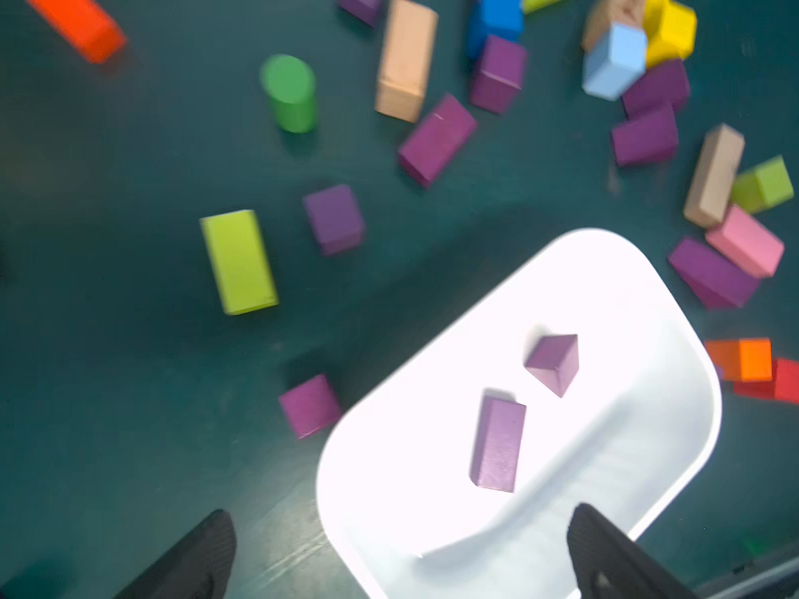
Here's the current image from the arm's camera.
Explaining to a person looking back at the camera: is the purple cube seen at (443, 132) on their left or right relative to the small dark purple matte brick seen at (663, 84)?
right
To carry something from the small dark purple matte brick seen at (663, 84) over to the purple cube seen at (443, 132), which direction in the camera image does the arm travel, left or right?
left
